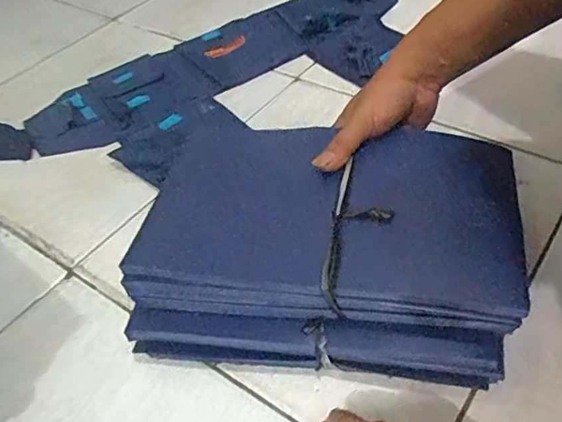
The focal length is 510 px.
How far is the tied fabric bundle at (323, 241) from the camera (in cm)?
43.5
